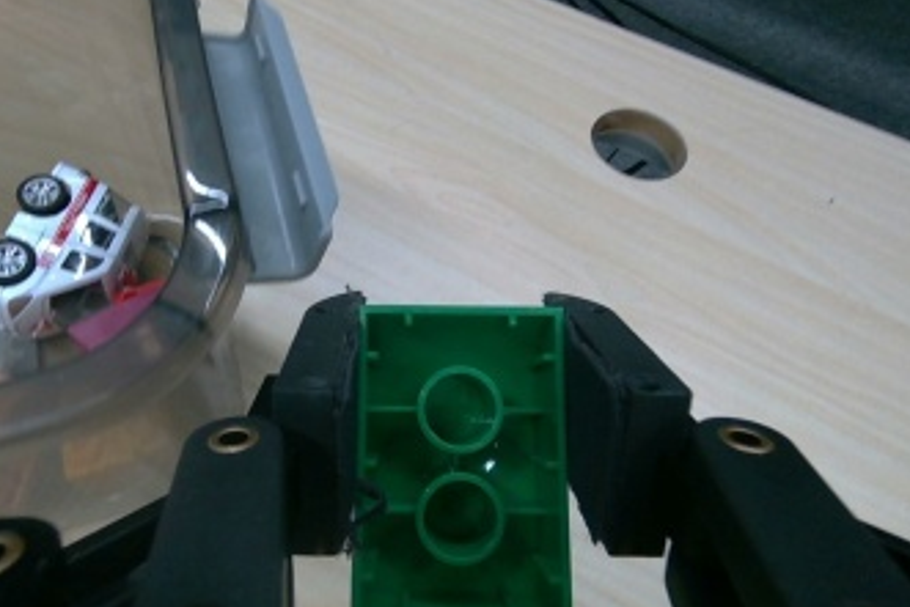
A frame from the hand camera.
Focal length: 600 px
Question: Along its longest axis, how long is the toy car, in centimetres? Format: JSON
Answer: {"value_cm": 5.9}

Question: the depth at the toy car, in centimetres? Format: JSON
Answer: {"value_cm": 20.6}

